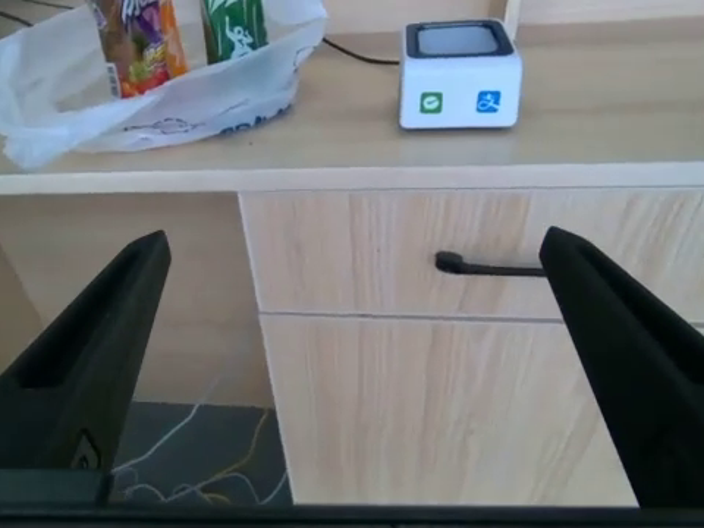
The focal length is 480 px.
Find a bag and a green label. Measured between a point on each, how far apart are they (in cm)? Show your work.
Bag: at (30, 94), depth ~ 43.9 cm
Green label: at (235, 28), depth ~ 44.5 cm
Offset in the image plane ~ 19.8 cm
Depth offset = 44.5 - 43.9 = 0.6 cm
Straight-line distance = sqrt(offset in the image plane**2 + depth offset**2) = sqrt(19.8**2 + 0.6**2) = 19.8 cm
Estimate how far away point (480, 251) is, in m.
0.41
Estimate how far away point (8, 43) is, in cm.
42.1
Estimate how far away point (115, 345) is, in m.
0.09
